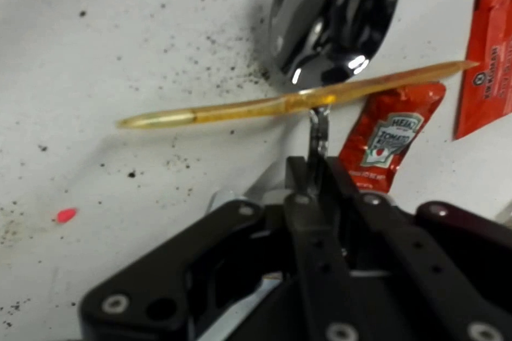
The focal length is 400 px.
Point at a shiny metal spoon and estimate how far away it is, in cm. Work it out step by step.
Pixel: (334, 15)
Endpoints: (268, 20), (391, 20)
Size in the image = 391 − 268 = 123 px
Real size ≈ 4.1 cm
Distance from the camera = focal length × real size / size in the image = 400 × 4.1 / 123 = 13.3 cm
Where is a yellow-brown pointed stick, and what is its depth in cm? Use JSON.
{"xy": [237, 109], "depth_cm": 15.1}
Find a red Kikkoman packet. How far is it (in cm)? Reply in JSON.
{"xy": [506, 43], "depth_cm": 19.6}
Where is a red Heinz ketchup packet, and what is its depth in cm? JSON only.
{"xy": [392, 140], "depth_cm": 19.1}
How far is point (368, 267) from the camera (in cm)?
11.3
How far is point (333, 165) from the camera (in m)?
0.157
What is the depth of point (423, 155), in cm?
22.2
